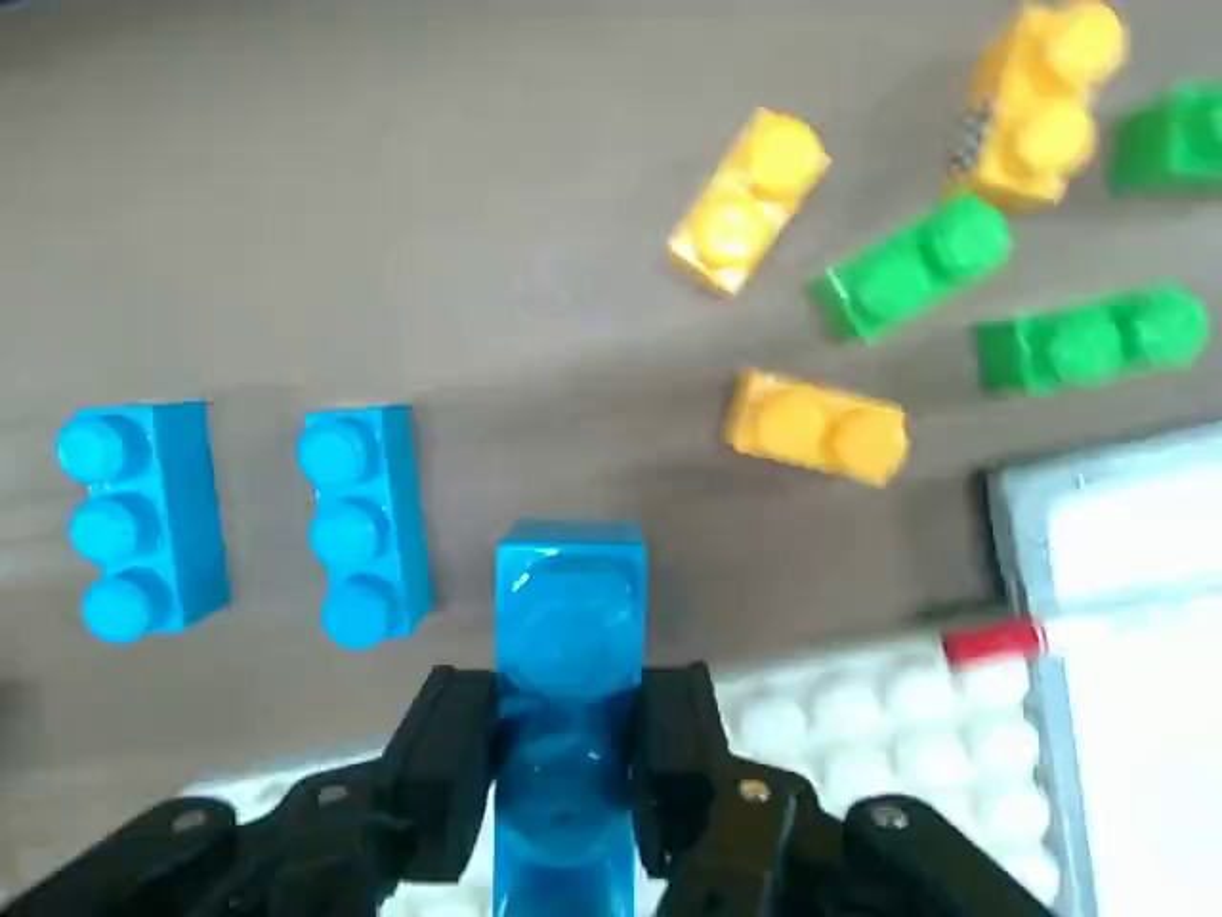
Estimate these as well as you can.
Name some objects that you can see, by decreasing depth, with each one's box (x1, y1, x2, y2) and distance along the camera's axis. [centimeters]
- red plastic piece: [941, 619, 1048, 667], 29.1 cm
- green toy brick: [1107, 84, 1222, 193], 27.6 cm
- yellow toy brick: [726, 369, 909, 487], 27.3 cm
- green toy brick: [974, 287, 1209, 394], 26.7 cm
- green toy brick: [806, 195, 1012, 342], 26.3 cm
- yellow toy brick: [668, 109, 831, 294], 26.1 cm
- yellow toy brick: [951, 0, 1127, 208], 25.8 cm

